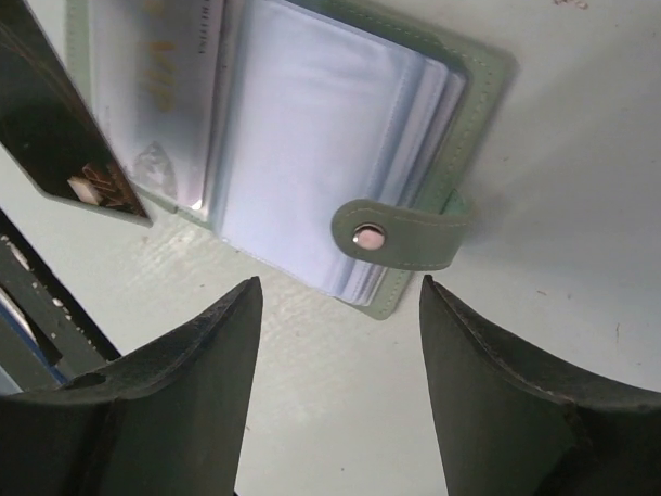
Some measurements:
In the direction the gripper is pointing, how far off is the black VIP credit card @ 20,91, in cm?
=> To be level with the black VIP credit card @ 20,91, the gripper must still advance 3.4cm.
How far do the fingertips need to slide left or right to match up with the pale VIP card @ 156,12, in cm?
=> To line the gripper up with the pale VIP card @ 156,12, it needs to move 6.3cm left.
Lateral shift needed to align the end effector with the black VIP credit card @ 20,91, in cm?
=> To line the gripper up with the black VIP credit card @ 20,91, it needs to move 9.1cm left.
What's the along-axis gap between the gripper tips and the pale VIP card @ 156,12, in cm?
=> The approach-axis offset between the TCP and the pale VIP card @ 156,12 is 7.9cm.
